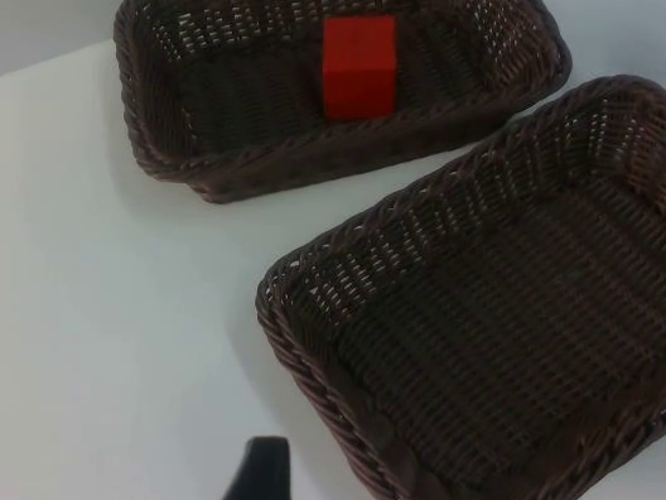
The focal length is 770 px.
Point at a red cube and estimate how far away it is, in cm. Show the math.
Pixel: (358, 42)
Edge pixels: (323, 68), (396, 68)
Apparent size = 396 - 323 = 73 px
Physical size ~ 4.9 cm
Distance = focal length * physical size / apparent size = 770 * 4.9 / 73 = 51.7 cm
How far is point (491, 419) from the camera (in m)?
0.44
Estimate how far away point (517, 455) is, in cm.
42.8
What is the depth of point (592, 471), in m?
0.37
